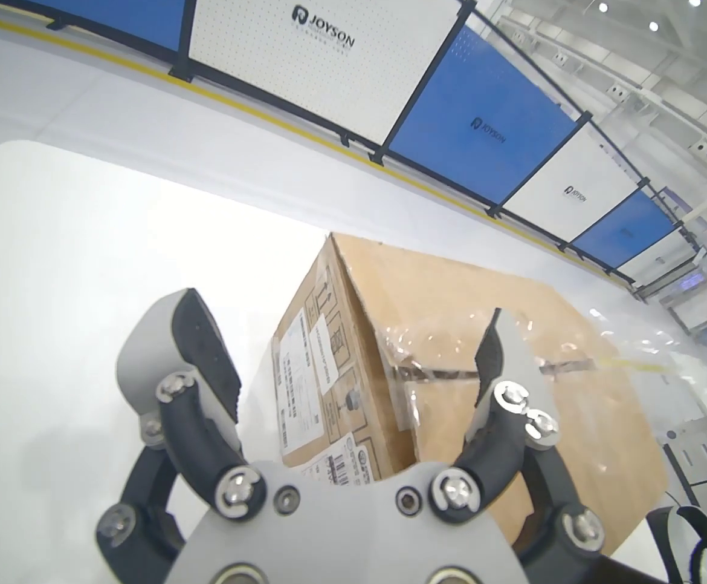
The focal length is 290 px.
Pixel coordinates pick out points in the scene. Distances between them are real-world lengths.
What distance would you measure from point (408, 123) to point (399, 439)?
102.79 inches

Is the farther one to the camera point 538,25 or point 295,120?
point 538,25

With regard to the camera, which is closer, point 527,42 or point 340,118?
point 340,118

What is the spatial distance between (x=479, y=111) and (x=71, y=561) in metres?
2.93

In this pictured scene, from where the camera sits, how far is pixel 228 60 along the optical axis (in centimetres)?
177.6

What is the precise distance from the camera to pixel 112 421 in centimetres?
21.2

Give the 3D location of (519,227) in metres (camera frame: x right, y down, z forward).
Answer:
(1.928, -0.742, 3.360)

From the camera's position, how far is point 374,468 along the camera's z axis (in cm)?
14.4

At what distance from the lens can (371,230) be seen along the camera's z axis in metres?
1.83

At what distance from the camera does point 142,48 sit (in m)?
1.64

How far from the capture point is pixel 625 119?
3.86 m

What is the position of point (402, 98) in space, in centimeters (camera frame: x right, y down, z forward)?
(36.5, -143.6, 214.3)

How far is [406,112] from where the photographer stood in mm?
2228

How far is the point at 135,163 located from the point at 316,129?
4.759 ft

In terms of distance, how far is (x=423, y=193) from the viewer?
259.5cm

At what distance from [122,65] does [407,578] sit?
2.45m

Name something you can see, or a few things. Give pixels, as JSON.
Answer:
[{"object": "box", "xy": [469, 367]}]

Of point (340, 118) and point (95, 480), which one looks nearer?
point (95, 480)
